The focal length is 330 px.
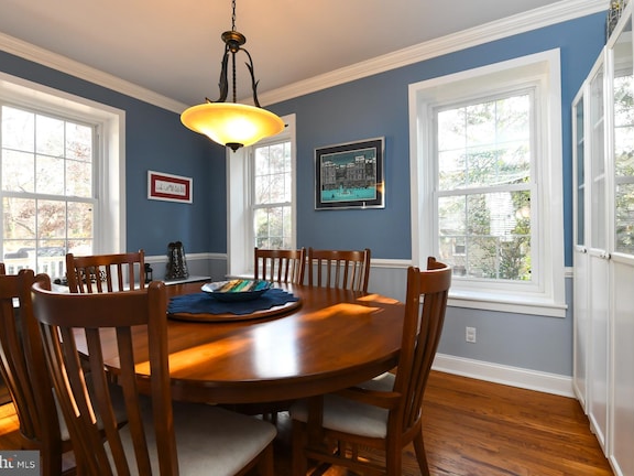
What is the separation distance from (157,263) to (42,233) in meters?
1.00

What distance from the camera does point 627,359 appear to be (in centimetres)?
125

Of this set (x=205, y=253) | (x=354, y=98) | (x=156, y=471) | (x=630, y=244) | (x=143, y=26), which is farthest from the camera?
(x=205, y=253)

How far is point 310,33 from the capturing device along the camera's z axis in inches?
96.8

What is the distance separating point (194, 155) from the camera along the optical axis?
3.85 metres

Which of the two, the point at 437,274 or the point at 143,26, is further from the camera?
the point at 143,26

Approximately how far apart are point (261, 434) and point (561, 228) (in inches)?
89.4

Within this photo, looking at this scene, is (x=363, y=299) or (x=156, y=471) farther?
(x=363, y=299)

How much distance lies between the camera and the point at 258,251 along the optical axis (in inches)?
103

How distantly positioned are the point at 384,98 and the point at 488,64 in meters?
0.80

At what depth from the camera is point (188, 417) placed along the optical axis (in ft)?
3.61

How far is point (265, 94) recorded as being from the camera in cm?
351

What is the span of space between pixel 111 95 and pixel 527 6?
343 centimetres

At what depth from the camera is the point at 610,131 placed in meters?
1.44

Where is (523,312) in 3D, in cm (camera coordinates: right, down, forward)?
(144, 52, 232)

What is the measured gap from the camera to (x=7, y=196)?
2.57m

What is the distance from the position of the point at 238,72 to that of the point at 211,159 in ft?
4.12

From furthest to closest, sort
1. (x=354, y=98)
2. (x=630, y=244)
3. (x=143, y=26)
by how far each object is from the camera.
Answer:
(x=354, y=98) → (x=143, y=26) → (x=630, y=244)

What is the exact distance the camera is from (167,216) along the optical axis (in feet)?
11.7

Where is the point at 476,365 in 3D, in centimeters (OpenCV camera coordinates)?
(118, 94, 247)

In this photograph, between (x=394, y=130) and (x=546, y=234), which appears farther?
(x=394, y=130)

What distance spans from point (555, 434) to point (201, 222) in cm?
364

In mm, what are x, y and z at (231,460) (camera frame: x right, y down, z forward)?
(-242, 628, 938)
